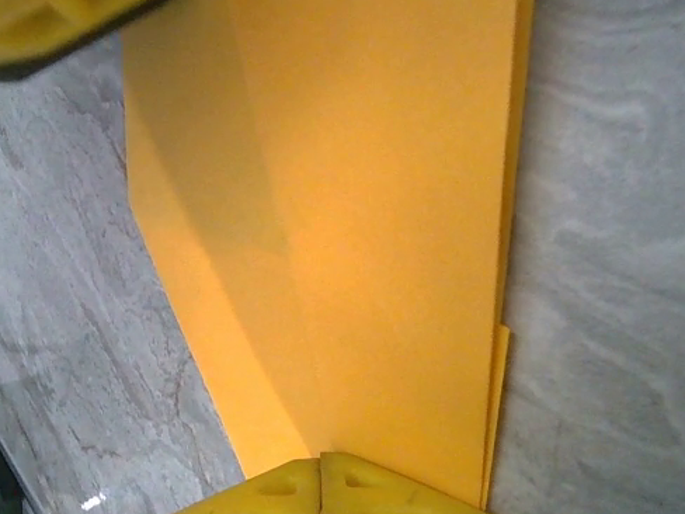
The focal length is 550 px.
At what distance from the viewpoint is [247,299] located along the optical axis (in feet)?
0.338

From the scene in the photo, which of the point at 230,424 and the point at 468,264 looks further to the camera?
the point at 230,424

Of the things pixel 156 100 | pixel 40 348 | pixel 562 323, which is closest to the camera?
pixel 562 323

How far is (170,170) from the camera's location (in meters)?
0.114

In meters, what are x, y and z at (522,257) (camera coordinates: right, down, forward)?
(0.021, 0.000, 0.065)

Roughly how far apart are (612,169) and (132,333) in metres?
0.125

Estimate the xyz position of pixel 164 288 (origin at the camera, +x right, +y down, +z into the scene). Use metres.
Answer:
(-0.042, 0.007, 0.127)

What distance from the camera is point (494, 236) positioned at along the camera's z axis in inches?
2.56

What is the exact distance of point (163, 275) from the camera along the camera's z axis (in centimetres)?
12.5

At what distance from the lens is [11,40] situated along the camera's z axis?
81mm

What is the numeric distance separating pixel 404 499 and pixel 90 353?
5.14 inches

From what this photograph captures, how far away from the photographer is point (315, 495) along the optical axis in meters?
0.075

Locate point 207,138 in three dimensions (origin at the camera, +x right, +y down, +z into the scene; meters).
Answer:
(-0.025, -0.022, 0.103)

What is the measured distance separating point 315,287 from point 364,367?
1.5 cm

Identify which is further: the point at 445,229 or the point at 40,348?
the point at 40,348

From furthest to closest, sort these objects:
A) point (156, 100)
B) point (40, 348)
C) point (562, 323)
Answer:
1. point (40, 348)
2. point (156, 100)
3. point (562, 323)

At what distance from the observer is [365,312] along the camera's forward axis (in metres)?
0.081

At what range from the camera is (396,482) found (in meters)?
0.079

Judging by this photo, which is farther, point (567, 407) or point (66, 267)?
point (66, 267)

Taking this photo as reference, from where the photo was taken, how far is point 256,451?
111mm

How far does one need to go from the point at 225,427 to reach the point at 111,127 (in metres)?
0.078

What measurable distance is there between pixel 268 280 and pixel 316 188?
0.021 metres
